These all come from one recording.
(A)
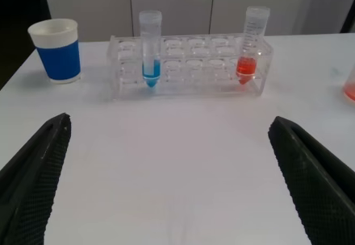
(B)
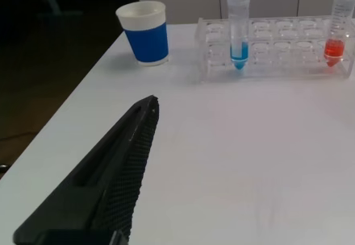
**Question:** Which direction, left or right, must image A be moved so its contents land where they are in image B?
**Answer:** Right.

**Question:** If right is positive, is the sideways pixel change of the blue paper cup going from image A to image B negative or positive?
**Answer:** Positive.

